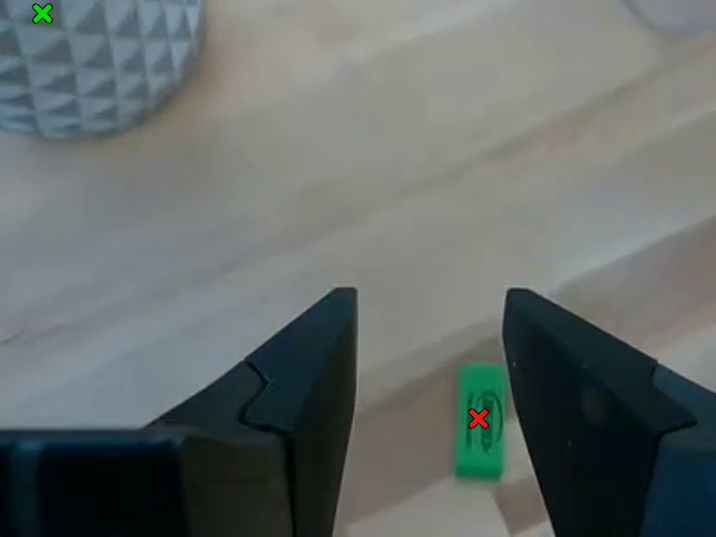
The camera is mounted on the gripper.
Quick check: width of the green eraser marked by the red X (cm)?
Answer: approximately 1.9 cm
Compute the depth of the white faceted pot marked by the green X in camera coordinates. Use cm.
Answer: approximately 18.1 cm
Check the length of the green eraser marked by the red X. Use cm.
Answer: approximately 4.9 cm
